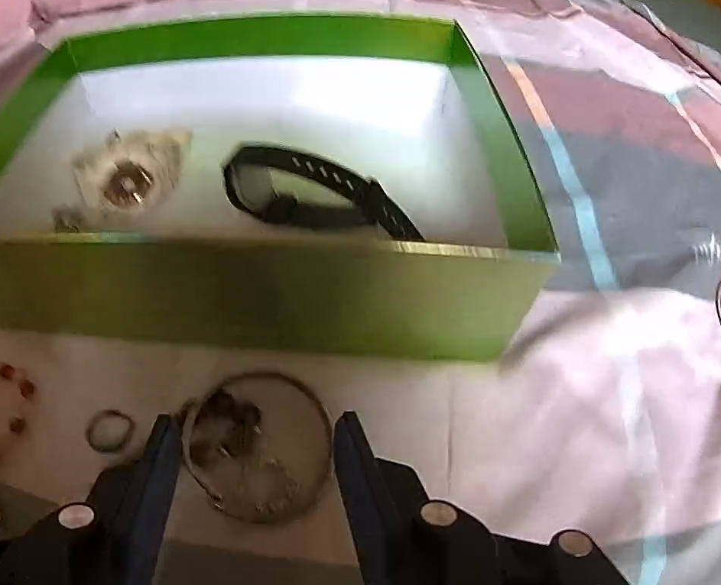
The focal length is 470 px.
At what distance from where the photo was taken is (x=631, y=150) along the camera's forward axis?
0.323 m

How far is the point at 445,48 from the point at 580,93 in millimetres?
170

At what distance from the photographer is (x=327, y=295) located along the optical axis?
0.166 meters

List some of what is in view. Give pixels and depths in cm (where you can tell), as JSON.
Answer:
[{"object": "watch", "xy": [313, 189]}, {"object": "box", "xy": [237, 289], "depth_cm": 16.3}, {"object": "bed", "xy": [650, 422], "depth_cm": 19.2}]

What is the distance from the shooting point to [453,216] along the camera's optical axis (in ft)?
0.844

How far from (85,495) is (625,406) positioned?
243mm

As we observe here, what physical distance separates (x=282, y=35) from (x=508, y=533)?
30.1 centimetres

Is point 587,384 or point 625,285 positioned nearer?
point 587,384

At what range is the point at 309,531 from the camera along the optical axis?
15.8cm

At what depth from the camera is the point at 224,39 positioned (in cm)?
27.1

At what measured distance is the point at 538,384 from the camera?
0.200 m

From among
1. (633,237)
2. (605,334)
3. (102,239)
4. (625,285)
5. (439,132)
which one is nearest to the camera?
(102,239)

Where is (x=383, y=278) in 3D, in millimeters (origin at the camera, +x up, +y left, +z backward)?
(5, -8, -158)

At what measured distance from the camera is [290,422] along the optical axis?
0.183m

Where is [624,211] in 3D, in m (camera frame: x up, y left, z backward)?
(0.053, -0.179, -0.276)

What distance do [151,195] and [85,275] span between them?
9.4 cm

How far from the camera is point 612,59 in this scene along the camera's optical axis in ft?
1.406
